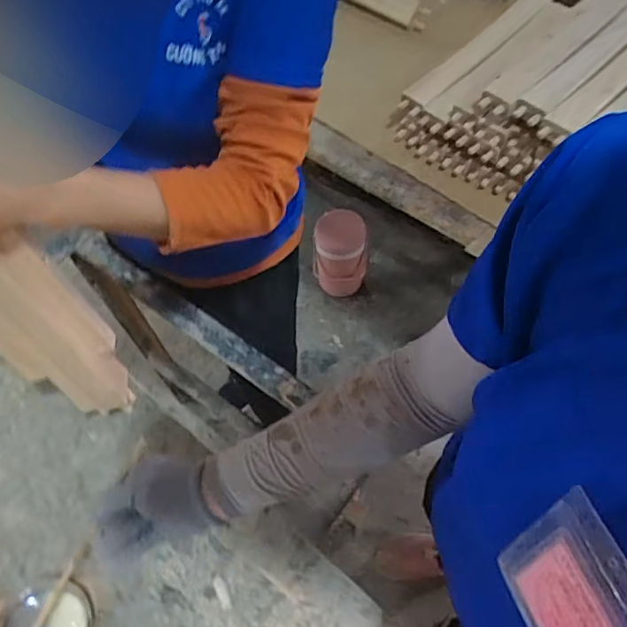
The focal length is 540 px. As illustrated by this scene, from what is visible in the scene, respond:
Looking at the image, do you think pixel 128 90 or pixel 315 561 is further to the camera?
pixel 128 90

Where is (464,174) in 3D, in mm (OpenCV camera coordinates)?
(257, -237, 909)

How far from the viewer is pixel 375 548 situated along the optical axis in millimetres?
1288

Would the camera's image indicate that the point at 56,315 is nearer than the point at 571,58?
Yes

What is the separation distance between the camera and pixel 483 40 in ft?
3.347

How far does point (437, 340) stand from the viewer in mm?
420

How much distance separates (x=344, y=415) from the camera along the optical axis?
1.429 feet

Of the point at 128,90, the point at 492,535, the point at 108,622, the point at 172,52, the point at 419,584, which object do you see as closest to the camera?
the point at 492,535

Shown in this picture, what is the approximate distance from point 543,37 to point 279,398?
0.761 meters

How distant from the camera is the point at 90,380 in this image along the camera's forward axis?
57.0cm

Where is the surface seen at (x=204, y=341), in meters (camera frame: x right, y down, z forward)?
(-0.153, 0.039, 0.746)

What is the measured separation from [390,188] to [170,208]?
1.758 feet

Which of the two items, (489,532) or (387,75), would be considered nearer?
(489,532)

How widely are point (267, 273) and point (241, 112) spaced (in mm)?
328

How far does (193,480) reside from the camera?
48.0 cm

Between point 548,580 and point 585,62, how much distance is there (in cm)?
85.8

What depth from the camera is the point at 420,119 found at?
90.8 cm

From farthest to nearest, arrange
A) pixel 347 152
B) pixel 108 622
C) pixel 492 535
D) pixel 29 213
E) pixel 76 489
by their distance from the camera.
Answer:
pixel 347 152, pixel 76 489, pixel 108 622, pixel 29 213, pixel 492 535

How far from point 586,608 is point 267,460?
0.278m

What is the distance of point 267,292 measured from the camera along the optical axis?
31.66 inches

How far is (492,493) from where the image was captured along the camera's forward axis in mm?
281

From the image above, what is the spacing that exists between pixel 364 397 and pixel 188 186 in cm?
23.4

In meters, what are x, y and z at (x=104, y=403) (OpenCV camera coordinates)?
(-0.240, 0.104, 0.616)
